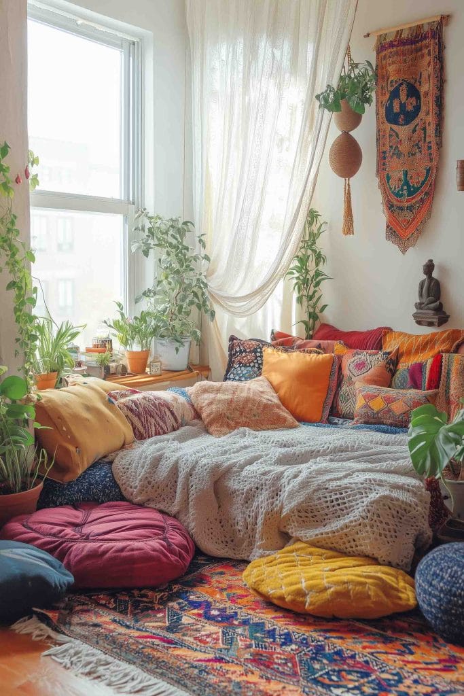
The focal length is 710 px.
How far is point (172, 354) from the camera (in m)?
4.438
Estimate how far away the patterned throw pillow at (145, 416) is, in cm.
338.7
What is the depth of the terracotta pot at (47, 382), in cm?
353.9
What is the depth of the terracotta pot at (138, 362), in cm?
425.8
